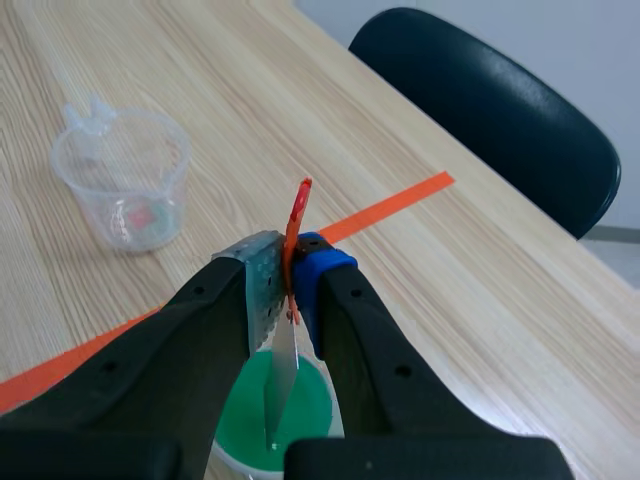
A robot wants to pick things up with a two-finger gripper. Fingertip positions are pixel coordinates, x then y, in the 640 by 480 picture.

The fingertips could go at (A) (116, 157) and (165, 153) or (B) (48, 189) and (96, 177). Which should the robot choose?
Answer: B

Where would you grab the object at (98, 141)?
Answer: [[47, 172], [102, 171]]

